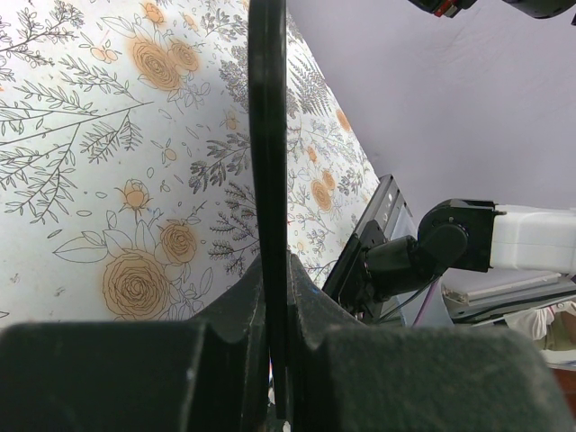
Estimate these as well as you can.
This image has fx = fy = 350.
Q: What's the range from the camera to the spot at 131,154 (centimeters)? Digits only.
A: 21.9
Q: Give me the range from the camera to the spot at 247,285. (Unit: centimeters) Digits only.
A: 10.6
Q: Work out how far the black bar located at 267,135 is from the camera's viewpoint. (Unit: centimeters) Digits only.
A: 5.8
Q: The spot at 189,176: more than 11 cm from the lens or not?
A: Yes.
Q: The spot at 97,292 or the spot at 238,312, farther from camera?
A: spot at 97,292
Q: Assess if the spot at 136,277 is at a larger distance from the camera than the spot at 294,168.
A: No.
